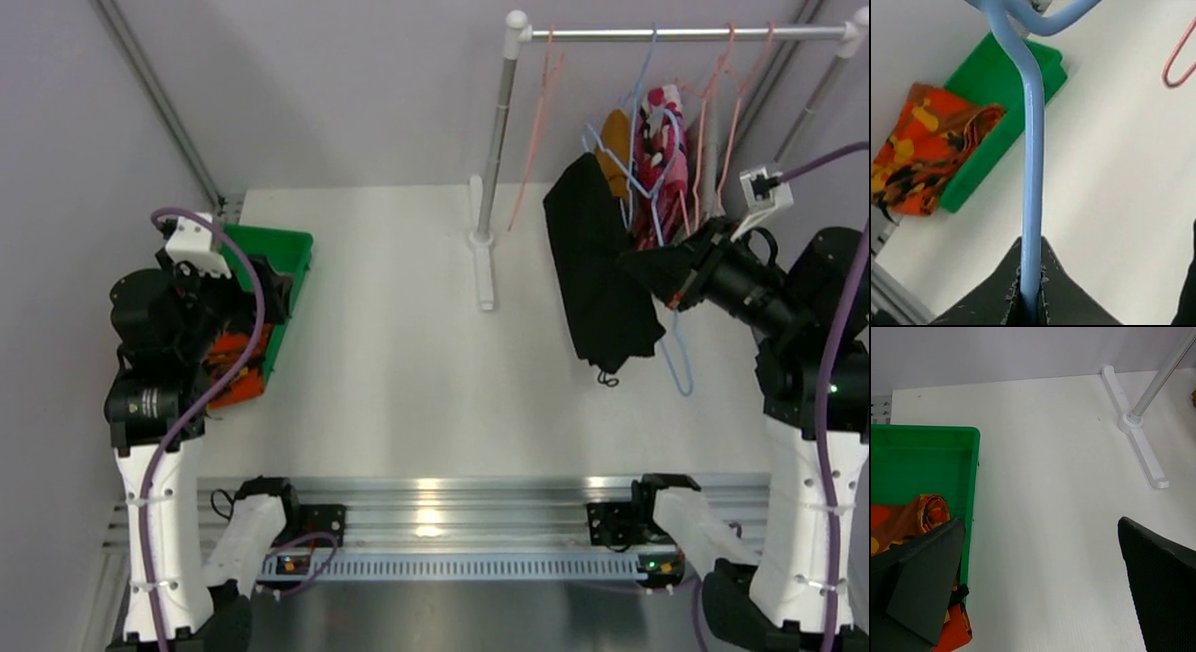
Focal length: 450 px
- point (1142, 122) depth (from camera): 72.7 cm
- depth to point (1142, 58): 80.2 cm
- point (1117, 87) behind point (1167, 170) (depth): 14.3 cm
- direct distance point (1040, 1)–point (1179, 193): 66.0 cm
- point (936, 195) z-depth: 78.3 cm
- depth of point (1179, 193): 62.4 cm
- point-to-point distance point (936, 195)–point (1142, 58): 43.3 cm
